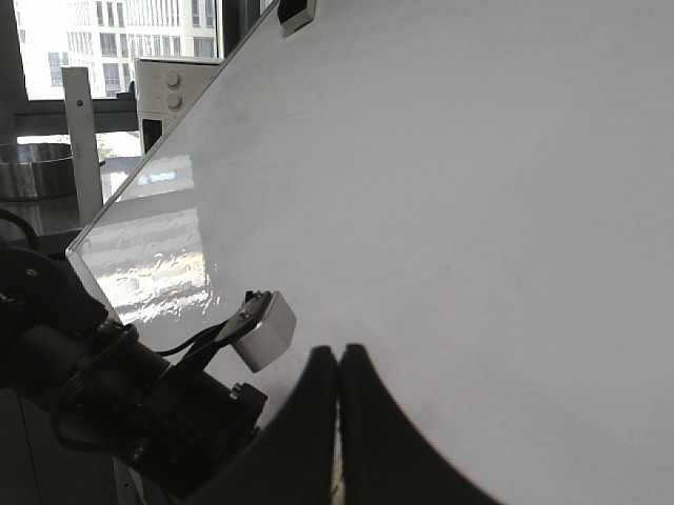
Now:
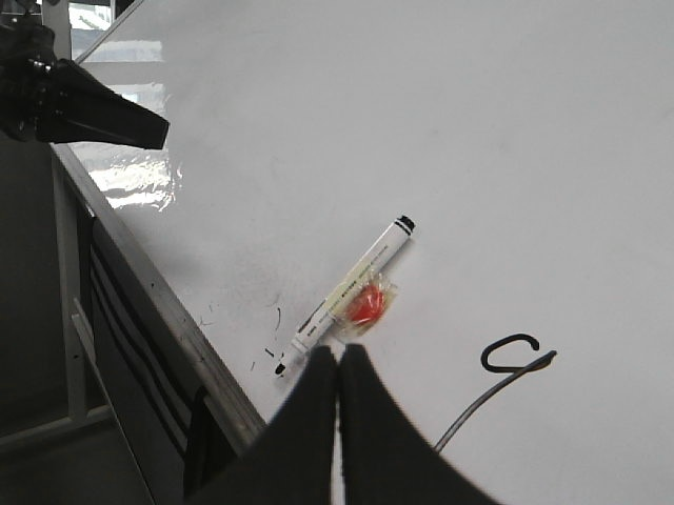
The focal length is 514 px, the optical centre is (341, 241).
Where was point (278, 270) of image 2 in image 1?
hidden
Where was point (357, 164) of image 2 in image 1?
[382, 296]
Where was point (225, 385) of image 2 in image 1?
out of view
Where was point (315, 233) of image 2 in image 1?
hidden
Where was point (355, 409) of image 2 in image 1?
on the gripper
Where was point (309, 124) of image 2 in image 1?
[331, 252]
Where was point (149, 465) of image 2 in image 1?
out of view
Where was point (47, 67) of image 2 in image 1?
moved
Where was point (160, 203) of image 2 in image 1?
hidden
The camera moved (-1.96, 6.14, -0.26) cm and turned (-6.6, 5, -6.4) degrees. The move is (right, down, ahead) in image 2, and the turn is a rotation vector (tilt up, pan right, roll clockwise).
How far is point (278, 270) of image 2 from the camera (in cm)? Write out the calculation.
Same point in image 1: hidden, so can't triangulate
Estimated depth ≈ 41.2 cm
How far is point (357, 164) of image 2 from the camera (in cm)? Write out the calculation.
Same point in image 1: (382, 296)
Lens distortion: small
Corrected for the turn = (382, 296) rotated by (6.6, -5, 6.4) degrees = (334, 238)
Shift in y = 238 - 164 = 74 px
Pixels from centre = 238 - 241 = -3 px
Depth = (focal length × move down - pixels from centre × move ahead) / shift = (514 × 6.14 - (-3) × (-0.26)) / 74 = (3155.96 - 0.78) / 74 = 3155.18 / 74 = 42.6 cm
